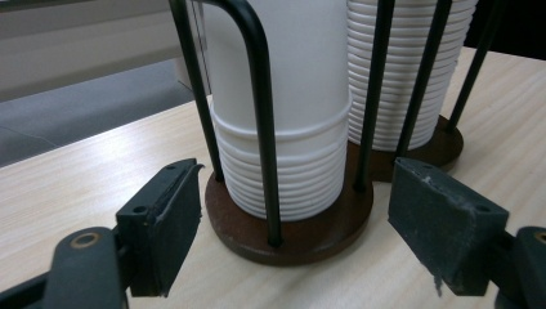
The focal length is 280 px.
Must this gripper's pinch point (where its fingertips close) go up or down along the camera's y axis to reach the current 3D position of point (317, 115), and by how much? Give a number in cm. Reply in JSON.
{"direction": "up", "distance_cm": 2.5}

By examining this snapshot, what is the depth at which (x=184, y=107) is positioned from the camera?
303 mm

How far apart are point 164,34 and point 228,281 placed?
53.22 inches

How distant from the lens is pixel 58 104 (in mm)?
1717

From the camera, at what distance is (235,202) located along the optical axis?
167 mm

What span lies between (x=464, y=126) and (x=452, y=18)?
12.4 cm

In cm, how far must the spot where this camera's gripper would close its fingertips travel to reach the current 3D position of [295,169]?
1.9

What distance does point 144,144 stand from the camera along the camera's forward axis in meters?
0.25

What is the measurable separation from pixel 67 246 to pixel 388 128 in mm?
181

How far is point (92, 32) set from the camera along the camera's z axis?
111.6 centimetres

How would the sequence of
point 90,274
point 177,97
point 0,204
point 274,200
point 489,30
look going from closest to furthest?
1. point 90,274
2. point 274,200
3. point 489,30
4. point 0,204
5. point 177,97

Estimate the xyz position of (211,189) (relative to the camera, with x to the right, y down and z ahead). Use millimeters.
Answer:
(-40, 23, 180)

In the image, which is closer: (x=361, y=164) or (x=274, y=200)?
(x=274, y=200)

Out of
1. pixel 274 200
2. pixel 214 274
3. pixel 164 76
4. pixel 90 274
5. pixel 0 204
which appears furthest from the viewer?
pixel 164 76

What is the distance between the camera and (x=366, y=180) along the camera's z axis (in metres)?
0.17

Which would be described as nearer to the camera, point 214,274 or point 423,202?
point 423,202

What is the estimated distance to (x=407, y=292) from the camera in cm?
13.2

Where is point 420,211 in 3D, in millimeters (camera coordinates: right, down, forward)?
(42, 16, 79)

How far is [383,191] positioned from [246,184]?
0.312 feet

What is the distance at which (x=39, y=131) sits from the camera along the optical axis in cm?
146.8

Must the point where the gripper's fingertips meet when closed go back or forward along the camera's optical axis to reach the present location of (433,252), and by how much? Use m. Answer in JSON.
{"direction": "back", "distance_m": 0.039}

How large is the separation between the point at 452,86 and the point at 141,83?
201.8 centimetres

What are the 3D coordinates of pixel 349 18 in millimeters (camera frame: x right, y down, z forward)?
(47, -83, 170)

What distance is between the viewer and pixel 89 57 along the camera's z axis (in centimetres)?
115.5

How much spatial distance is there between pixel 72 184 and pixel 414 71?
25.1 cm

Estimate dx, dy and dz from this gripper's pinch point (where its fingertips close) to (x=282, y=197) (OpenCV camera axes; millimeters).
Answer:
(-5, 14, 30)

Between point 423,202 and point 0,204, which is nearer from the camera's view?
point 423,202
